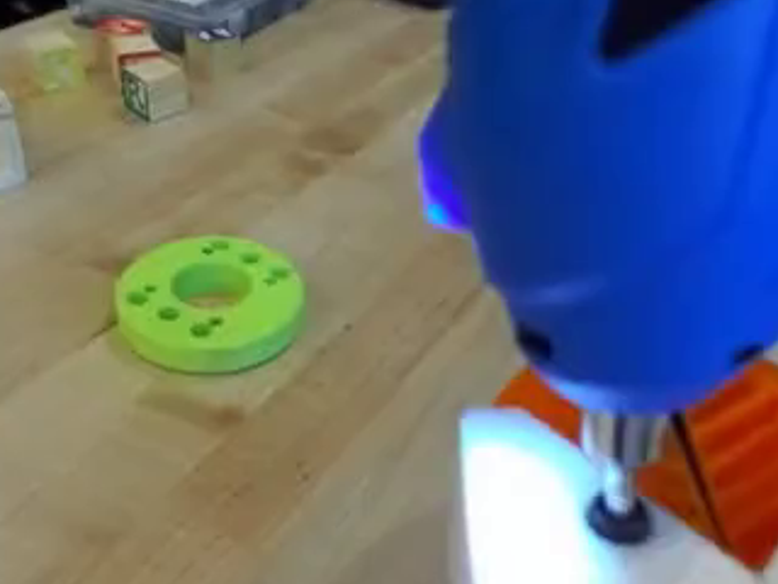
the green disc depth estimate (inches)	17.3
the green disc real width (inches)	3.4
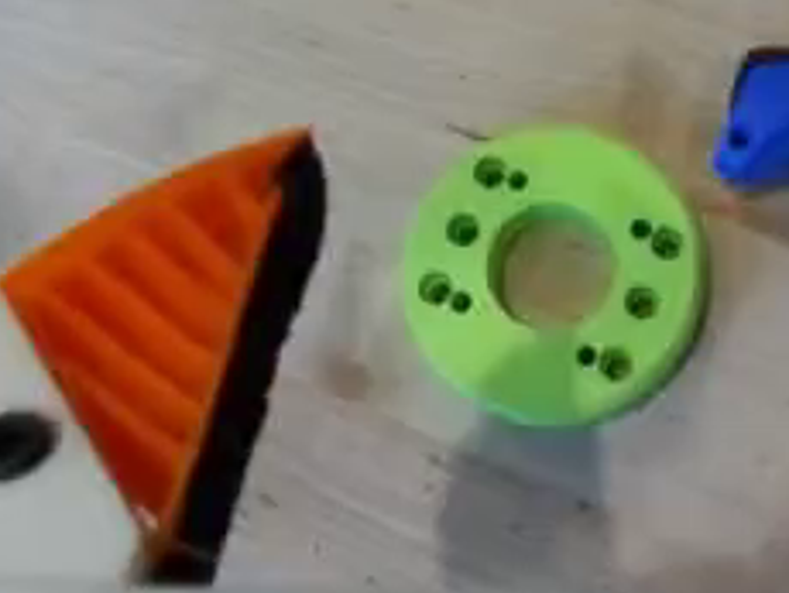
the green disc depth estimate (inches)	13.9
